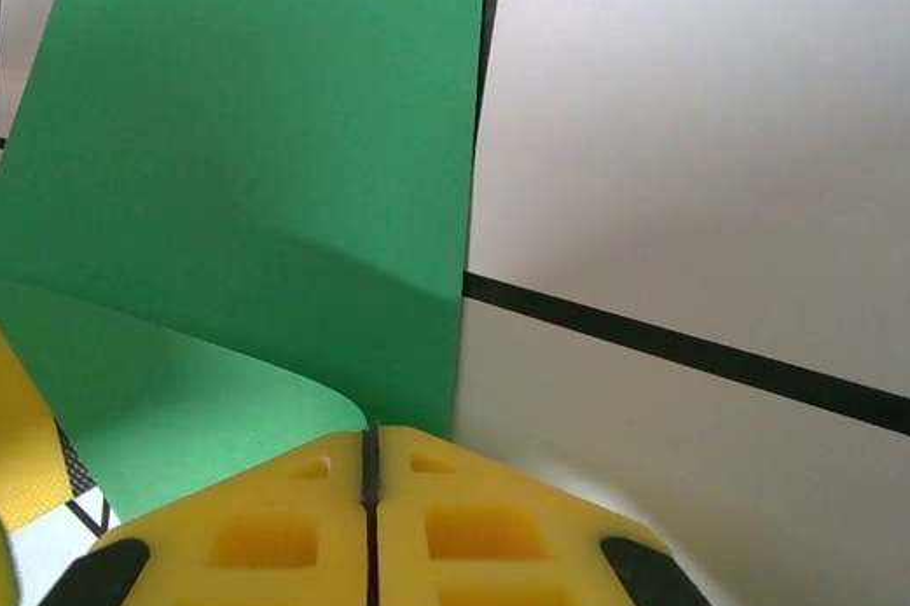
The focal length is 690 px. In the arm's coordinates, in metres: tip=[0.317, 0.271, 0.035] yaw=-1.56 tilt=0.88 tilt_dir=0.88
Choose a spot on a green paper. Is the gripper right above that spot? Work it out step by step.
Green paper: pixel (231, 192)
Spot straight below the gripper: (470, 433)
Offset right in the image ≈ -0.048 m
Offset up in the image ≈ 0.042 m
Image right, in the arm's axes = (cos(yaw), sin(yaw)) = (cos(-1.56), sin(-1.56)) = (0.011, -1.000)
Image up, in the arm's axes = (-sin(yaw), cos(yaw)) = (1.000, 0.011)
Move = offset right × image right + offset up × image up = -0.048 × (0.011, -1.000) + 0.042 × (1.000, 0.011) = (0.041, 0.048) m
New position = tip + move = (0.317, 0.271) + (0.041, 0.048) = (0.358, 0.319) m
Length of the move = √(0.041² + 0.048²) = 0.063 m
Lined up (within 0.02 m)? 0.063 ≥ 0.02, so no
